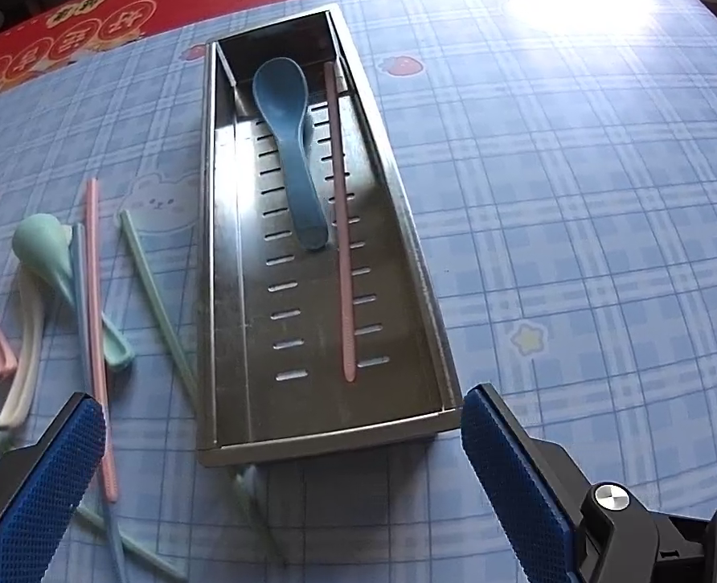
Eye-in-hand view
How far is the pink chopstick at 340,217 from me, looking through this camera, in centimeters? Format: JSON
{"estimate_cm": 25.4}

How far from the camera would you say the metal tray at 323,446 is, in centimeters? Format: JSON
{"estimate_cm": 16.5}

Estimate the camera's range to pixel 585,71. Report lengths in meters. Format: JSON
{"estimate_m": 0.295}

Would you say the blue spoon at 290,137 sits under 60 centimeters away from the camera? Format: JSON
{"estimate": true}

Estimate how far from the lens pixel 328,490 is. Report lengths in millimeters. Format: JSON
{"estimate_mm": 195}

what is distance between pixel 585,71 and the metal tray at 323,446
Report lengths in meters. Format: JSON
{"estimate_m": 0.296}

